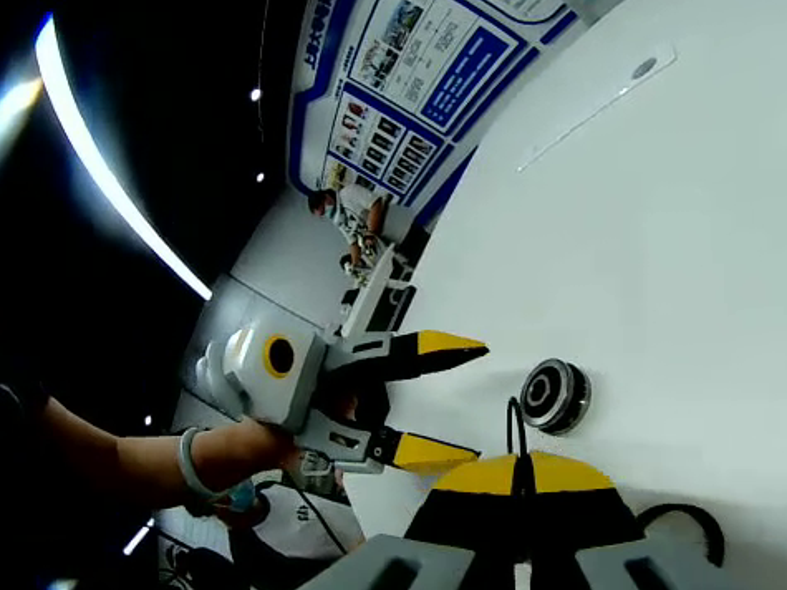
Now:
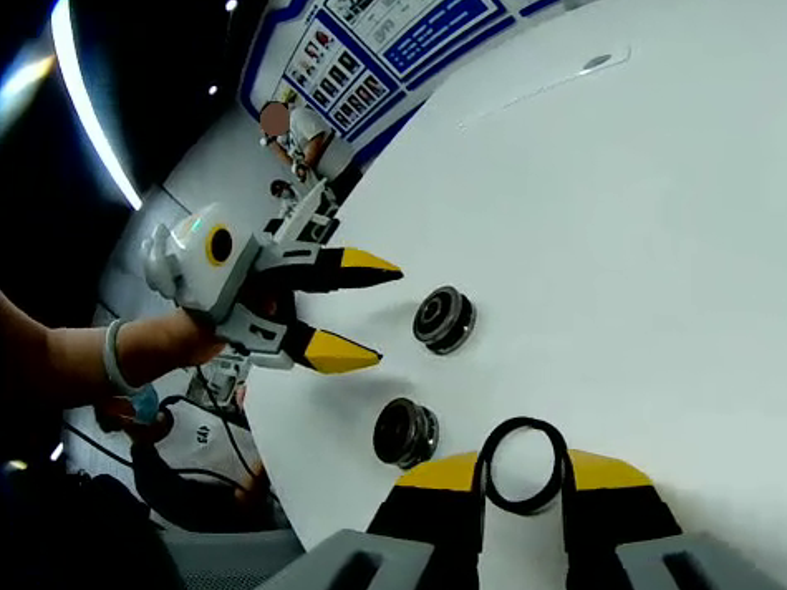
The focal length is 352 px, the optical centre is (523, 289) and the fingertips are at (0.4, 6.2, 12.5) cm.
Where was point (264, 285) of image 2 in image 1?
[338, 384]
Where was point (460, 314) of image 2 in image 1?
[574, 391]
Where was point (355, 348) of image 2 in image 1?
[449, 450]
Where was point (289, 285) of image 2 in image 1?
[366, 380]
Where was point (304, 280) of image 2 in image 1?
[381, 373]
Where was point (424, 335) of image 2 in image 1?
[536, 420]
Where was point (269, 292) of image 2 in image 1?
[346, 389]
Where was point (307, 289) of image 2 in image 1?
[388, 379]
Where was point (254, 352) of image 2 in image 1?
[338, 461]
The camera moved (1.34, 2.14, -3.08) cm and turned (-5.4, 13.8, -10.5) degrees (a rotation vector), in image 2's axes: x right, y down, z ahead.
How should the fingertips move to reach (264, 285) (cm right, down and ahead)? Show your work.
In image 1: (338, 384)
Lens distortion: too large to triangulate
Depth ~ 21.9 cm
Right of the camera ~ -20.1 cm
Down from the camera ~ -0.3 cm
Offset = (right, down, depth) - fingertips = (-20.1, -0.3, 21.9) - (0.4, 6.2, 12.5) = (-20.5, -6.5, 9.4) cm
Between the fingers? no
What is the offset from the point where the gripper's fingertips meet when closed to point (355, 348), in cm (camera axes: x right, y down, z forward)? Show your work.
In image 1: (449, 450)
Lens distortion: too large to triangulate
Depth ~ 19.8 cm
Right of the camera ~ -10.4 cm
Down from the camera ~ 3.7 cm
Offset = (right, down, depth) - fingertips = (-10.4, 3.7, 19.8) - (0.4, 6.2, 12.5) = (-10.8, -2.5, 7.3) cm
Between the fingers? no
